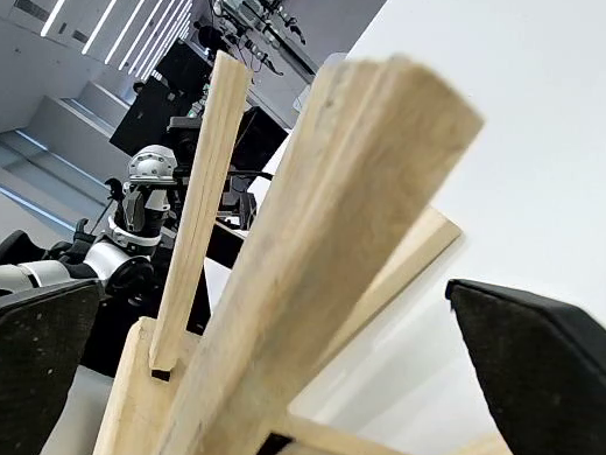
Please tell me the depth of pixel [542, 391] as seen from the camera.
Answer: 2.5 in.
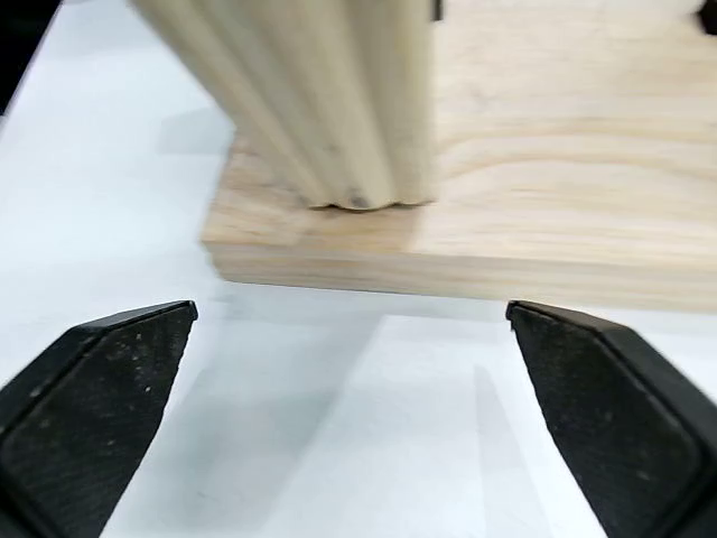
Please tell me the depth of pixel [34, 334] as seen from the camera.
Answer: 4.8 in.
